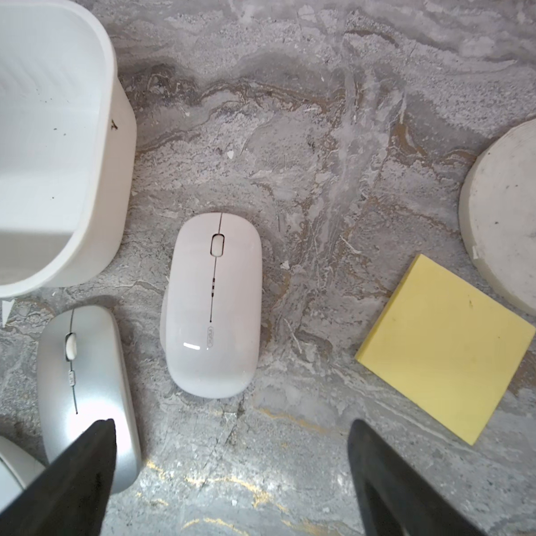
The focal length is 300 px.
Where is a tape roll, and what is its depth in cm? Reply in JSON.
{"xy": [509, 175], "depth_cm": 19.1}
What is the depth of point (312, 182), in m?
0.214
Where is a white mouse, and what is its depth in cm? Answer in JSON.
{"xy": [211, 302], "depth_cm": 17.8}
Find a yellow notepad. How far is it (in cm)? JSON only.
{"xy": [446, 343], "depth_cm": 18.2}
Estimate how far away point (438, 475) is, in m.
0.179
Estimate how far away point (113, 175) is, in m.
0.178
